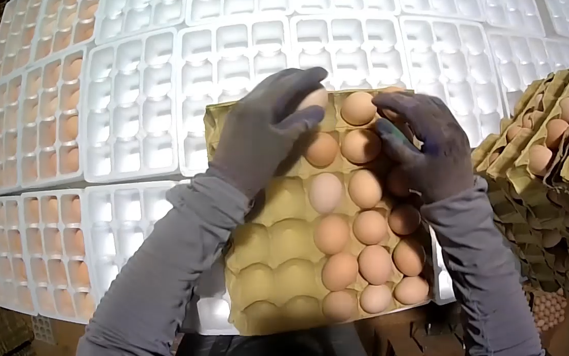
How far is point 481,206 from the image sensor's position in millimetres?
262

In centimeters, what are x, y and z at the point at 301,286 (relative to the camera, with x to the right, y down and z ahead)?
(1.9, 13.5, 37.9)

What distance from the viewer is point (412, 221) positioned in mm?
359

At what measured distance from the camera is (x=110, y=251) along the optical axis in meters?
0.480

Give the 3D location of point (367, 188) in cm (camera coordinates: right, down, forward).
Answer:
(9.8, 1.2, 36.6)

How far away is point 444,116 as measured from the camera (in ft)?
0.859

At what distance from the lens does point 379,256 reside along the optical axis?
36.5 centimetres

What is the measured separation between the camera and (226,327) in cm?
45.3

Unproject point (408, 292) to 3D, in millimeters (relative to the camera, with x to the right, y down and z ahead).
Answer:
(156, 148, 364)

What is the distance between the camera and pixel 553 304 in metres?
1.110

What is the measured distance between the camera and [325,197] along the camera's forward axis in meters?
0.367

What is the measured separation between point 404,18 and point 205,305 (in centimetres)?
59.9

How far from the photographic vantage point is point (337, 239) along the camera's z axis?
1.199 feet
